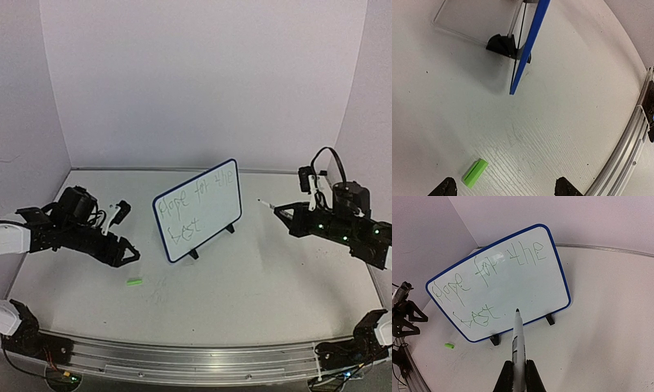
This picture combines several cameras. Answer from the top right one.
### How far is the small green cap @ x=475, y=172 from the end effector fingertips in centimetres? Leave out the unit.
11.3

